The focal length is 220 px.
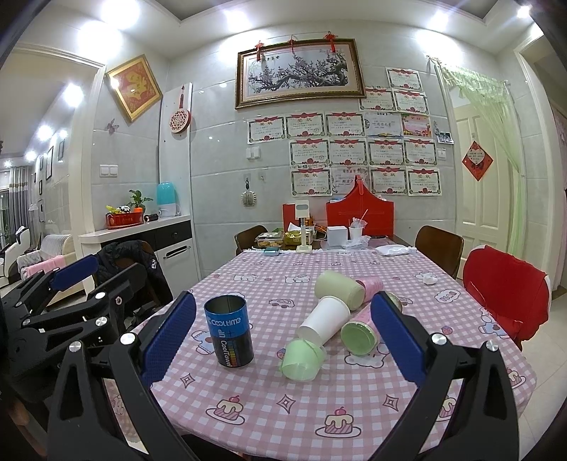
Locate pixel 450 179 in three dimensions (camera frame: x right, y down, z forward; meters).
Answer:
(1.219, -0.374, 1.214)

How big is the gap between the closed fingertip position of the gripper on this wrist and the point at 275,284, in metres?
0.54

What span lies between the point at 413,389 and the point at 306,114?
1565 mm

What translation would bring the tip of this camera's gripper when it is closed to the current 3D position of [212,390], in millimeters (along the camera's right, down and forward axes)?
(-104, 196, 118)

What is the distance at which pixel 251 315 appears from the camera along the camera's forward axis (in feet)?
1.55

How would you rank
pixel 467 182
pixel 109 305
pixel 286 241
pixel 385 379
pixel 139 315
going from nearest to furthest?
pixel 109 305 → pixel 385 379 → pixel 139 315 → pixel 286 241 → pixel 467 182

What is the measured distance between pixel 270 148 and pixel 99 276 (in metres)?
1.31

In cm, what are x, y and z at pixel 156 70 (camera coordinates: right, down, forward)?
(-118.6, -151.9, 138.9)

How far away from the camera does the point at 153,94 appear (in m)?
1.43

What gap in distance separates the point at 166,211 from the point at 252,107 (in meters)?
1.04

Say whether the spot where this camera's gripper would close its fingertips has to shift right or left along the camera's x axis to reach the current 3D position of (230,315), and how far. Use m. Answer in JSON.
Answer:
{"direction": "left", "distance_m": 0.072}

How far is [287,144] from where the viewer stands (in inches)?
56.72

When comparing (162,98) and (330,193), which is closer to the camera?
(330,193)

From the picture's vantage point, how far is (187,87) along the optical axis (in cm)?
148.5

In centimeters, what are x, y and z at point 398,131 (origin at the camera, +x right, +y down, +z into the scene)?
(80.8, -69.7, 124.9)

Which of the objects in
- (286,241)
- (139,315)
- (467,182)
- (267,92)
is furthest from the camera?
(467,182)

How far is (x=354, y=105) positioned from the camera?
1.29 metres

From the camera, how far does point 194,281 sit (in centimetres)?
167.9

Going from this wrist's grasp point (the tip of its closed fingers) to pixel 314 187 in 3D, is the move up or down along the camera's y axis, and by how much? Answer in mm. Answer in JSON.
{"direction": "up", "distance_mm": 337}

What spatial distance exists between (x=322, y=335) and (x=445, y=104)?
181.8 cm

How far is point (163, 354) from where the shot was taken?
7.2cm

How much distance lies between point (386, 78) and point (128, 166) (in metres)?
2.04

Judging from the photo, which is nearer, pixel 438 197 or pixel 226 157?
pixel 438 197

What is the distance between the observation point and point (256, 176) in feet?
5.00

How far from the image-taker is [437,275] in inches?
22.59

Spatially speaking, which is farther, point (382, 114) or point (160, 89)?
point (160, 89)

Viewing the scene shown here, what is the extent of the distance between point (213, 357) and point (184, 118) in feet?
5.82
